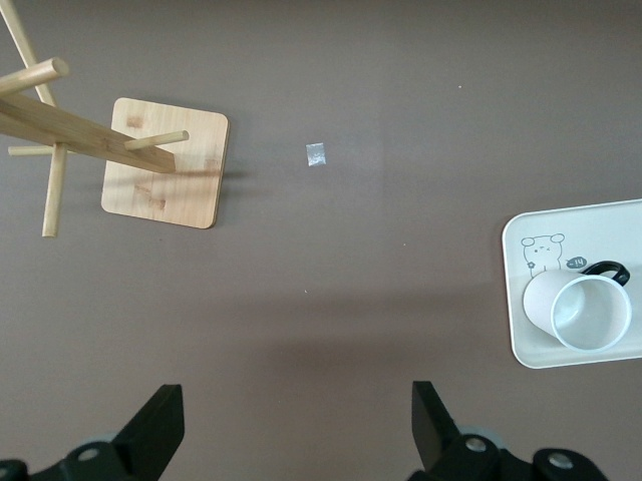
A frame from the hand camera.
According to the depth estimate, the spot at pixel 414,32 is 522 mm from the camera.
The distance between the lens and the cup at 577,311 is 540 mm.
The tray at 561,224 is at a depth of 532 mm.
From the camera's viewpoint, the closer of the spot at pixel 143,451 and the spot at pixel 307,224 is the spot at pixel 143,451.
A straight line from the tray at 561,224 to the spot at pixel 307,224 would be 351 mm long.
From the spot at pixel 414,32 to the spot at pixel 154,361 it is 589 mm.
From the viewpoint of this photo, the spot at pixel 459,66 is 523 mm away.
